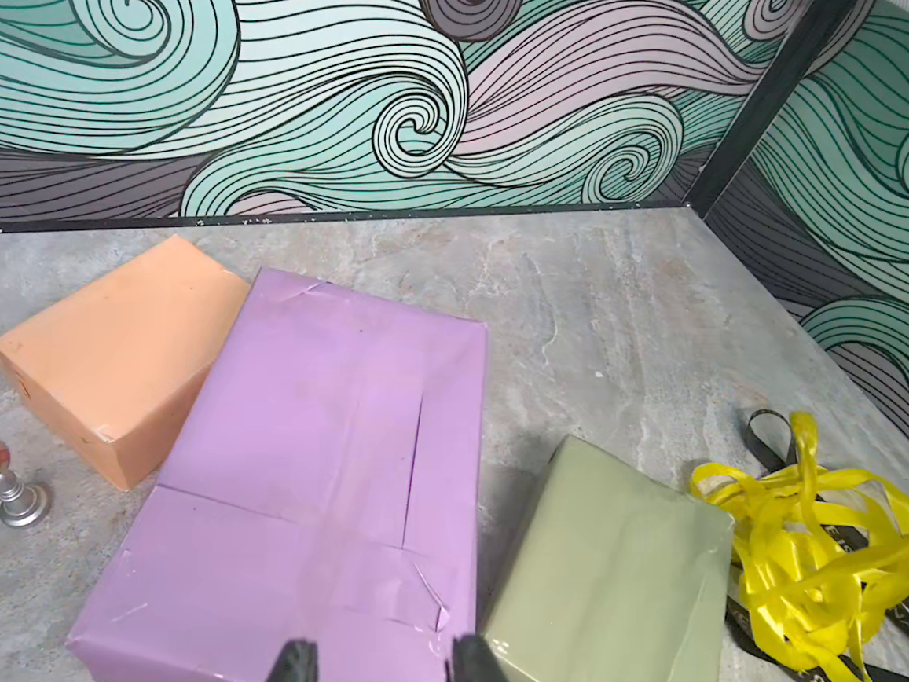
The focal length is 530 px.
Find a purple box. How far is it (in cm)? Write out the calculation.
Position in the image: (317, 460)
Endpoints: (156, 477), (477, 560)
Span in the image = sqrt((477 - 156)^2 + (560 - 477)^2) = 332 px
True span: about 16.3 cm
Distance = focal length * true span / span in the image = 530 * 16.3 / 332 = 26.0 cm
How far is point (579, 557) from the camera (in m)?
0.354
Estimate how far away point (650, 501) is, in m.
0.385
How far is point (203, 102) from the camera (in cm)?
54.0
